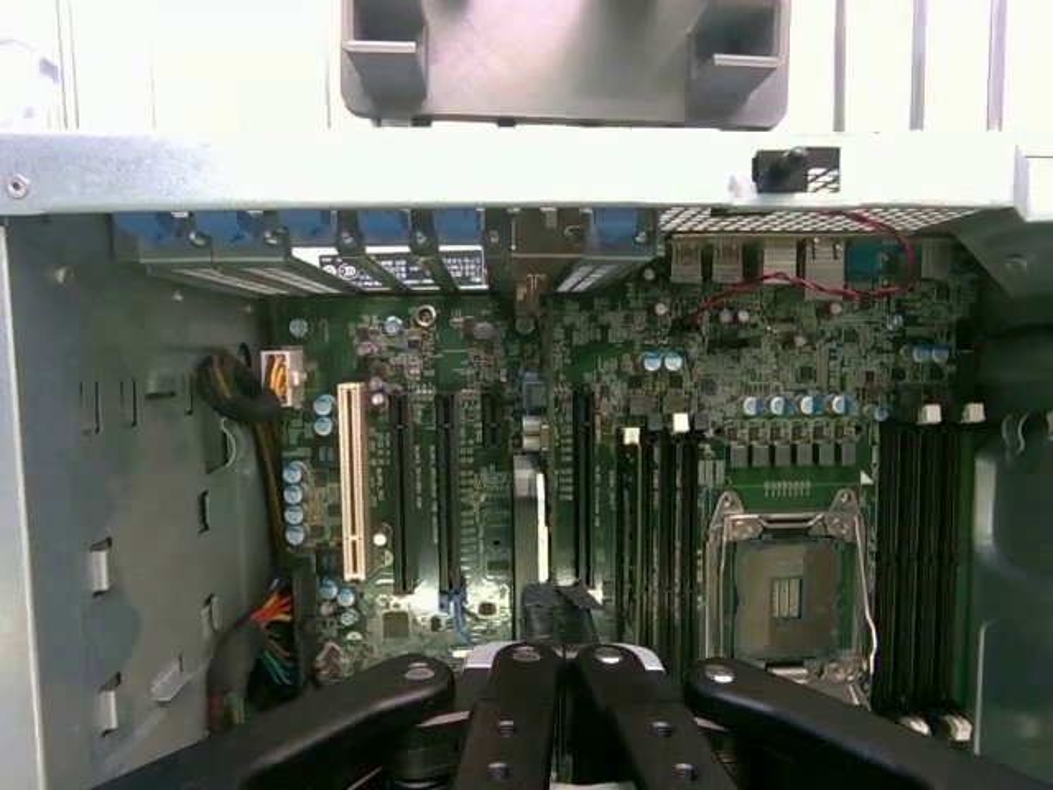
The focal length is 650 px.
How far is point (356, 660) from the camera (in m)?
0.30
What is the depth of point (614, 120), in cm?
30.2
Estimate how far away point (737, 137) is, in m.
0.14
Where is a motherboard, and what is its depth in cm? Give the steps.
Location: (652, 443)
Edges: (283, 459), (882, 459)
Size in pixels = 882 - 283 = 599 px
Real size ≈ 27.5 cm
Distance from the camera = focal length * real size / size in pixels = 650 * 27.5 / 599 = 29.8 cm
